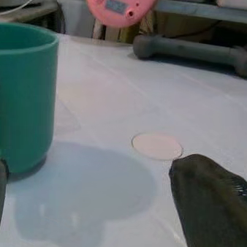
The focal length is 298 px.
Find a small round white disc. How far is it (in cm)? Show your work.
Pixel: (156, 144)
Edges: (130, 142), (182, 149)
Size in pixels = sqrt((182 - 130)^2 + (149 - 142)^2) = 52 px
Real size ≈ 4.9 cm
Depth = focal length * real size / size in pixels = 298 * 4.9 / 52 = 28.1 cm
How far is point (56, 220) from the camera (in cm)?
19.3
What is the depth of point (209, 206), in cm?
7.5
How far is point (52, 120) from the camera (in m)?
0.214
